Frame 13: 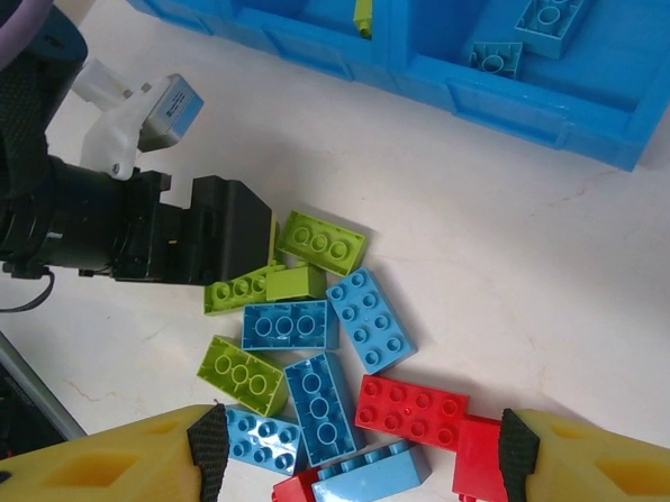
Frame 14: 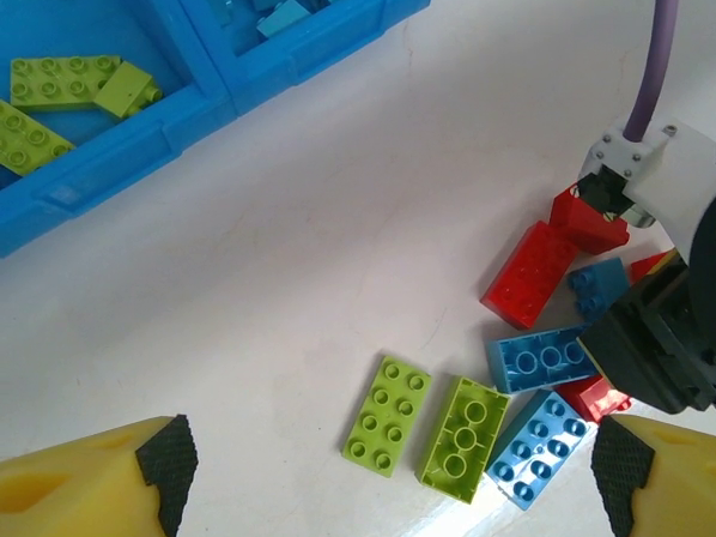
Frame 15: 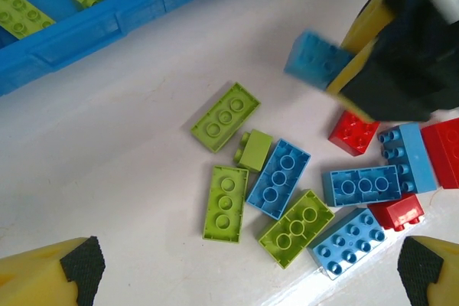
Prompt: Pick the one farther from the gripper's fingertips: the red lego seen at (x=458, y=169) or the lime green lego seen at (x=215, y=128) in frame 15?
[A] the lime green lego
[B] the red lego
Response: B

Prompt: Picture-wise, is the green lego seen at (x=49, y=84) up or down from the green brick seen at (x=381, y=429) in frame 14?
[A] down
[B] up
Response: B

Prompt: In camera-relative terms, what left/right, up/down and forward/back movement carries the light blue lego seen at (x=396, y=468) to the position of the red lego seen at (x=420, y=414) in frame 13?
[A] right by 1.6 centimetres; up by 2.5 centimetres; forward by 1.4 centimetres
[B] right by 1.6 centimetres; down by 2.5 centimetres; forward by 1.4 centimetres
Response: A

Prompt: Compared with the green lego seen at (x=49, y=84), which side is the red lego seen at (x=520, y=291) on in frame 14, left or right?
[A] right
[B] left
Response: A

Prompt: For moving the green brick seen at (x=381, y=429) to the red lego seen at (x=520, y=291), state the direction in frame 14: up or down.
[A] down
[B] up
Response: B

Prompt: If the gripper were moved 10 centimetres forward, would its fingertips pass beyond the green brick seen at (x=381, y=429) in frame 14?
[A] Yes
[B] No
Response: B

